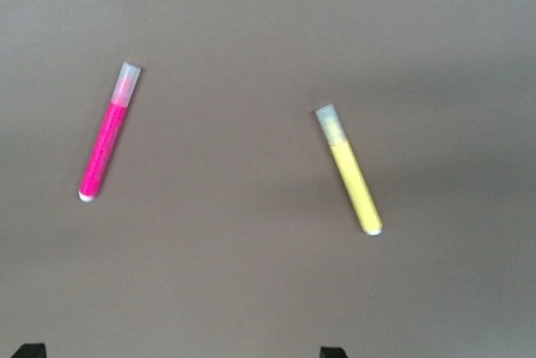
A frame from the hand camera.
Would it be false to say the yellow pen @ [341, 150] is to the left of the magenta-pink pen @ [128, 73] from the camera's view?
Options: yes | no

yes

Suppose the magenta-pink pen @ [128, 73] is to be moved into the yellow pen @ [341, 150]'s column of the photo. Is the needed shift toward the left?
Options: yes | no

no

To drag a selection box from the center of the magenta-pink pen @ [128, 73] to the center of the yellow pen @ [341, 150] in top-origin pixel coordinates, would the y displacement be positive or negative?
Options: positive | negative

positive

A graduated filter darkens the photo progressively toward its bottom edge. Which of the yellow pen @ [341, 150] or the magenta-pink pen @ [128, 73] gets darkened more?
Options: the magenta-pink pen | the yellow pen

the yellow pen

